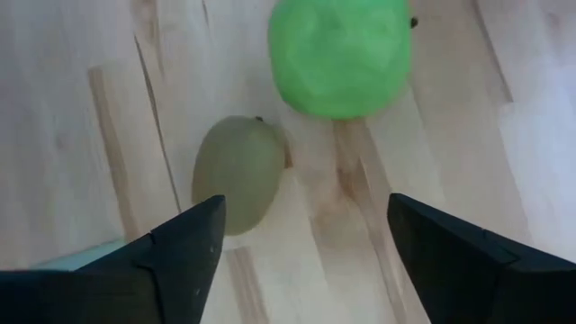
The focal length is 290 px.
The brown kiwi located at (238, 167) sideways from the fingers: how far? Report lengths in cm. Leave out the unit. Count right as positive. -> -3.7
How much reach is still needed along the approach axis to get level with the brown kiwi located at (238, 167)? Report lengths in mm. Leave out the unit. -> 57
